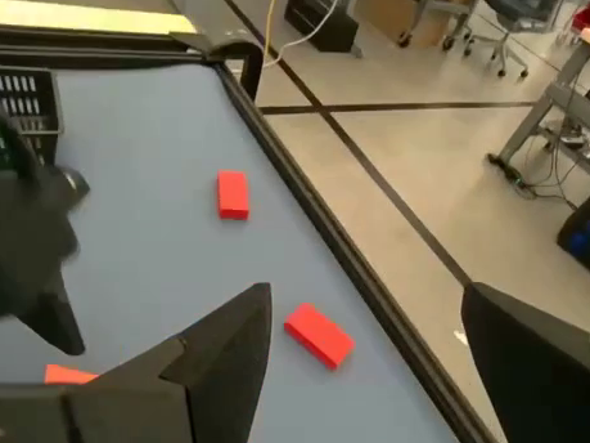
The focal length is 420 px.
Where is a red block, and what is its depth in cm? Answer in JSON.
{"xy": [320, 335], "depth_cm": 36.0}
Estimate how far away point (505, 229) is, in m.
2.092
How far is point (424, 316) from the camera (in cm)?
154.2
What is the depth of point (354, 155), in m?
2.085
